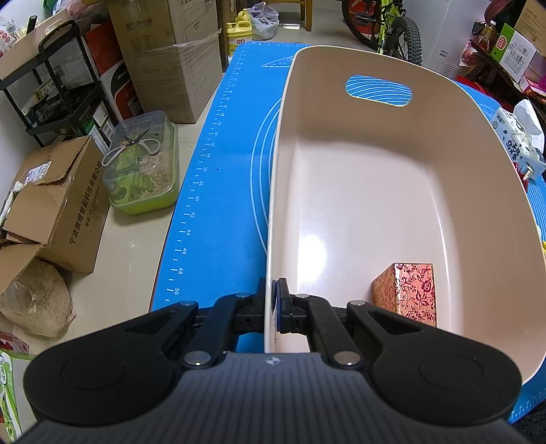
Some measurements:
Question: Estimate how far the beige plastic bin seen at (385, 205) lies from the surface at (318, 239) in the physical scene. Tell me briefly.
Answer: Around 0.09 metres, point to point.

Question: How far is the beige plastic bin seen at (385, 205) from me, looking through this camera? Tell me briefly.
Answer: Around 0.25 metres.

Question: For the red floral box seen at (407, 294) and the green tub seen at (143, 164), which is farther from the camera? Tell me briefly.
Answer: That's the green tub.

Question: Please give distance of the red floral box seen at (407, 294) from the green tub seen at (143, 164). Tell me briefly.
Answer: Around 0.74 metres.

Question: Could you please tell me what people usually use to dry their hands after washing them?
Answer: A towel

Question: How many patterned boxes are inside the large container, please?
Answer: Just one

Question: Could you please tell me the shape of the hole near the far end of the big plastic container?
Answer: A rounded oval

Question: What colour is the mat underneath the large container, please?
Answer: The mat is blue.

